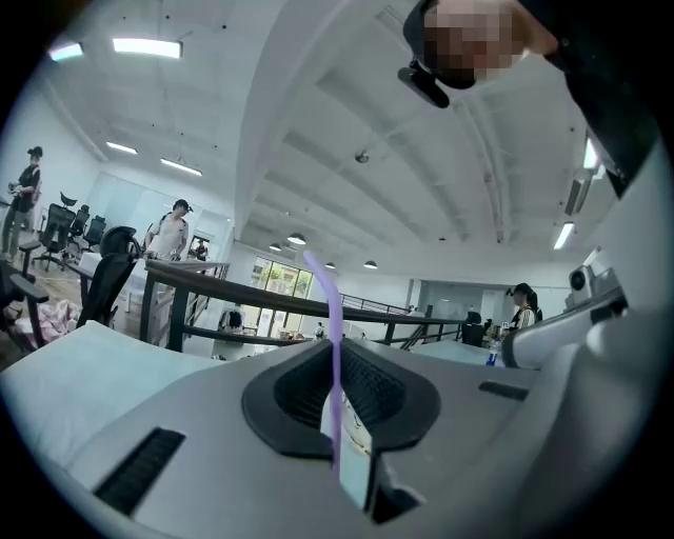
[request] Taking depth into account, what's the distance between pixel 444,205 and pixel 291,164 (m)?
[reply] 3.902 m
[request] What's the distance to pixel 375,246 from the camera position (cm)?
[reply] 746.7 cm
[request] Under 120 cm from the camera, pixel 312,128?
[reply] no
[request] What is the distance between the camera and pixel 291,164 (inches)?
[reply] 134.0 in
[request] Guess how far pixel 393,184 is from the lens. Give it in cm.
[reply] 341.3 cm
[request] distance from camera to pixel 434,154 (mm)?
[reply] 2170 mm
